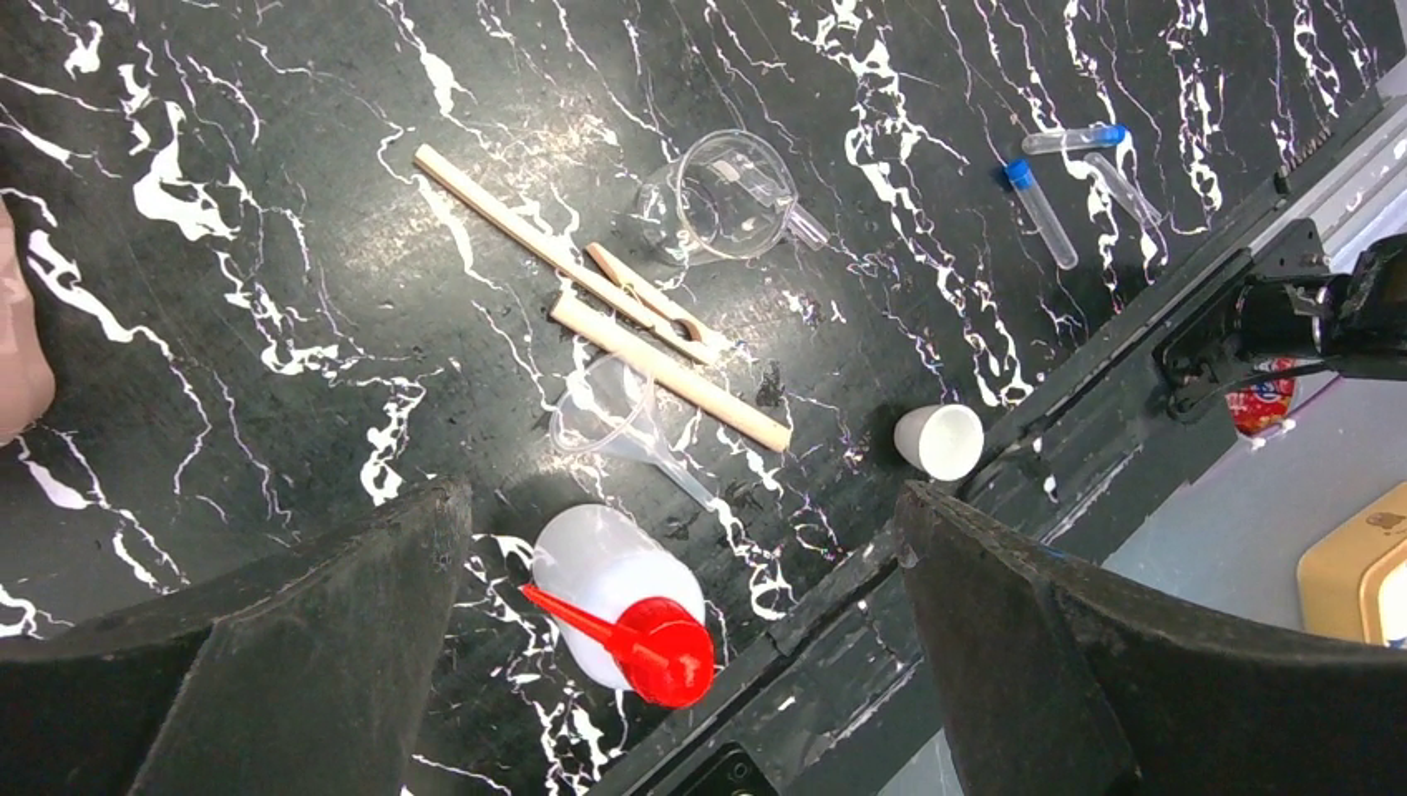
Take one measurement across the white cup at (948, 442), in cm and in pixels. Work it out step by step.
True span ≈ 5.1 cm
Endpoints: (895, 442), (983, 442)
Span in pixels = 983 - 895 = 88 px
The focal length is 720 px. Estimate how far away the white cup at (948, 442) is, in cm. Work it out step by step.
Distance = focal length · true span / span in pixels = 720 · 5.1 / 88 = 41.7 cm
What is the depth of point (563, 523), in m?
0.362
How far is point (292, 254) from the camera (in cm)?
32.1
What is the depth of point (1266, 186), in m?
0.562
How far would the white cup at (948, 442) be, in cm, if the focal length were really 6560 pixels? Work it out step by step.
Distance = focal length · true span / span in pixels = 6560 · 5.1 / 88 = 380.2 cm
